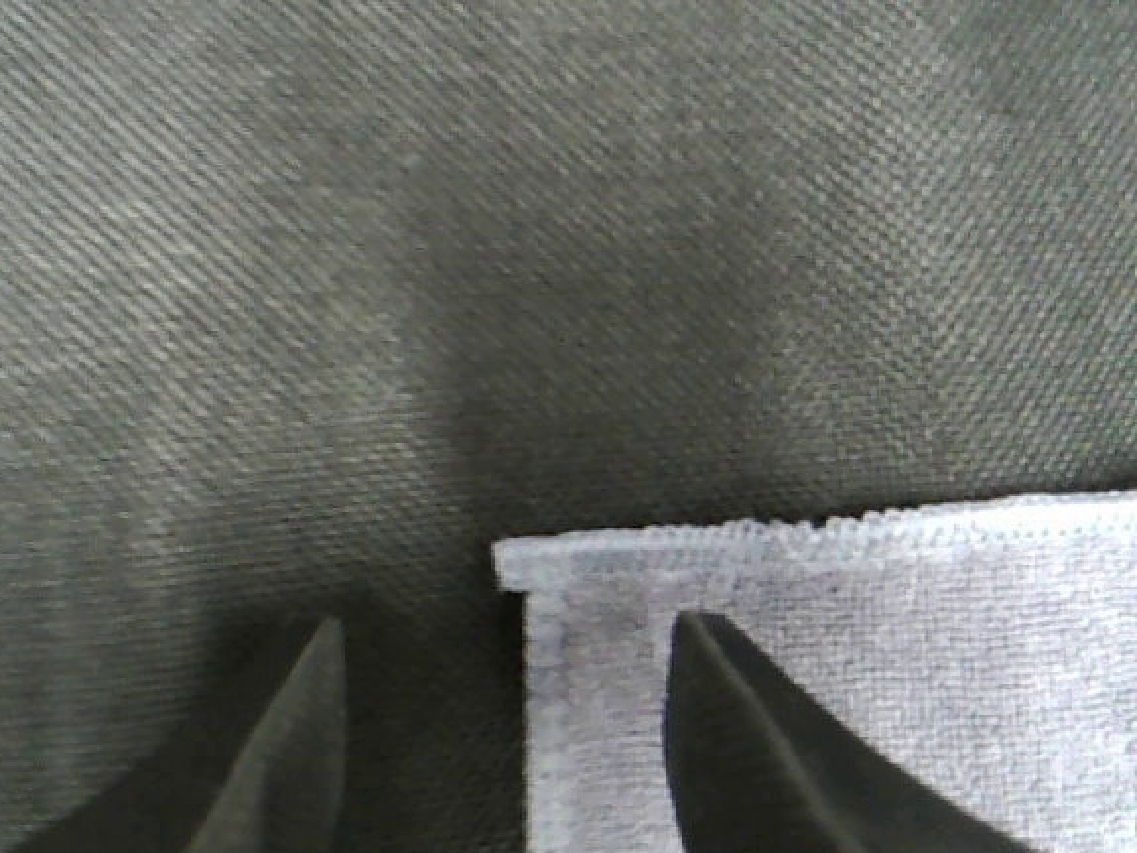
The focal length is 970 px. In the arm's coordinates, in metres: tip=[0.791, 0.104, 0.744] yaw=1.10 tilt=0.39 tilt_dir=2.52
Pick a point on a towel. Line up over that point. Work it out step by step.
Towel: pixel (960, 631)
Going straight down, the gripper lands at: (495, 664)
Offset right in the image ≈ 0.065 m
Offset up in the image ≈ 0.005 m
Image right, in the arm's axes = (cos(yaw), sin(yaw)) = (cos(1.10), sin(1.10)) = (0.454, 0.891)
Image up, in the arm's axes = (-sin(yaw), cos(yaw)) = (-0.891, 0.454)
Move = offset right × image right + offset up × image up = 0.065 × (0.454, 0.891) + 0.005 × (-0.891, 0.454) = (0.025, 0.060) m
New position = tip + move = (0.791, 0.104) + (0.025, 0.060) = (0.816, 0.164) m
Distance to move = √(0.025² + 0.060²) = 0.065 m
Lined up before the move (within 0.02 m)? 0.065 ≥ 0.02, so no
